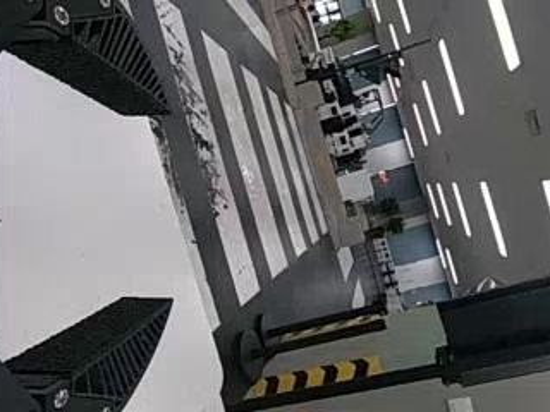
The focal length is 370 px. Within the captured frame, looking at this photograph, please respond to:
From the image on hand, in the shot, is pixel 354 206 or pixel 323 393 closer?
pixel 323 393

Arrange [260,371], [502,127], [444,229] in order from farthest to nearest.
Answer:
[444,229] > [502,127] > [260,371]

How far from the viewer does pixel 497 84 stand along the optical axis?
4117 mm

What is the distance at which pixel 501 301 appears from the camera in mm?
1357

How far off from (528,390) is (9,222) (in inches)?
95.24

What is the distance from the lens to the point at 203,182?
2.521 metres

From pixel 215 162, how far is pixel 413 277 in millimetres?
13407

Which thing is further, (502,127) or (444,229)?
(444,229)

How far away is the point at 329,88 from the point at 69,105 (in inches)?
354.82

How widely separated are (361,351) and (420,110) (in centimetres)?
852.3

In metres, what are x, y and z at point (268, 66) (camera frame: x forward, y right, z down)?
(5.646, -0.080, -2.120)

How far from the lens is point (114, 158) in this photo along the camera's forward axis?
54.3 centimetres

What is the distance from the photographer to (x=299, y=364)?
2.418 m

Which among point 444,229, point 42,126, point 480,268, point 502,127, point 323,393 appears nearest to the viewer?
point 42,126

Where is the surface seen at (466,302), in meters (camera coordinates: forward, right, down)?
(1.403, 0.750, 0.380)

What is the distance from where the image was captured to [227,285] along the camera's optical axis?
95.56 inches

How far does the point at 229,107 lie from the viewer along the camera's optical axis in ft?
11.196

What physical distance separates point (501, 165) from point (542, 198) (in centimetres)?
111.6

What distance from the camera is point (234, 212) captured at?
2.863 meters

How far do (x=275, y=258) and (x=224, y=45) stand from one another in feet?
7.191

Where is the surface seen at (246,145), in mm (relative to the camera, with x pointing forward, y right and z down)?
(3569, -260, -579)

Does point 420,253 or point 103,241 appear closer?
point 103,241

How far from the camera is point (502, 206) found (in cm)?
519.6
